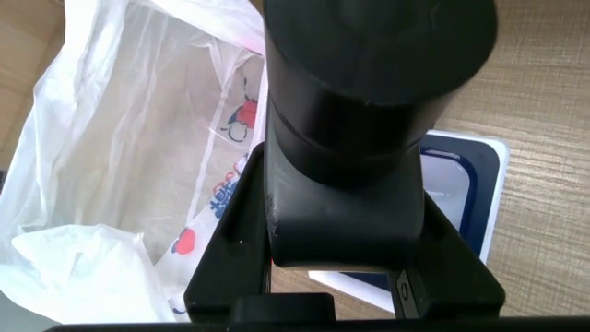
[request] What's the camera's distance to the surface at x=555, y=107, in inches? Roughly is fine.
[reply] Close to 8 inches.
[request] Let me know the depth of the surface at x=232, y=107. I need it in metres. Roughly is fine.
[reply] The camera is 0.34 metres from the surface at x=232, y=107.
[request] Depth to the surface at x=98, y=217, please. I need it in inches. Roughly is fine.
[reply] The depth is 14 inches.
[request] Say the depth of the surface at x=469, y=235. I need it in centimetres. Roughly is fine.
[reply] The depth is 16 centimetres.
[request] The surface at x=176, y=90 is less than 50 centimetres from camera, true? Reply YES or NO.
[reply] YES
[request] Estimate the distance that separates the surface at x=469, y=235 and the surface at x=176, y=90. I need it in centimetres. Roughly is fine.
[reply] They're about 34 centimetres apart.
